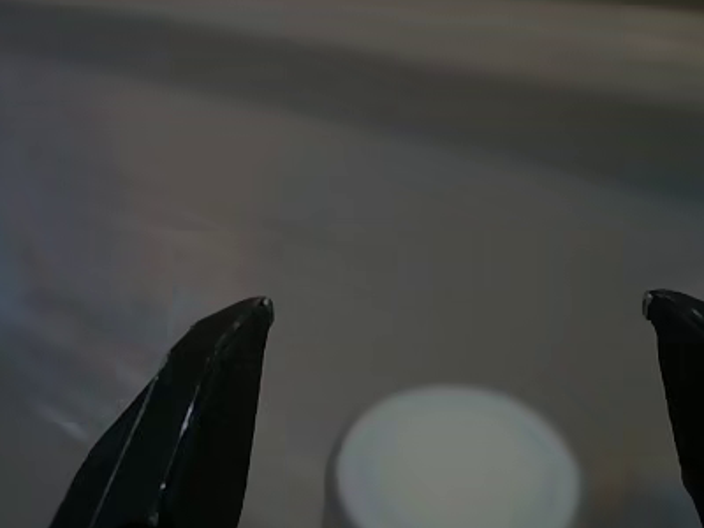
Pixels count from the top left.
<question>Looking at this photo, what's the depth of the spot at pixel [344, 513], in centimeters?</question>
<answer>Roughly 9.5 cm.</answer>
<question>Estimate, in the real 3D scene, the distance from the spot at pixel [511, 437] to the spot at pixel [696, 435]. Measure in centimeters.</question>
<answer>Just about 2.6 cm.</answer>
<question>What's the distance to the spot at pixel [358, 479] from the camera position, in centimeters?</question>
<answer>Looks like 9.8 cm.</answer>
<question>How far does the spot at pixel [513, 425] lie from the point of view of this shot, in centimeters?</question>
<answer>That's 10.8 cm.</answer>
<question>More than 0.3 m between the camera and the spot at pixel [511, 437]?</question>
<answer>nope</answer>
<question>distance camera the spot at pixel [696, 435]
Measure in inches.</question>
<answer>That's 3.6 in.</answer>
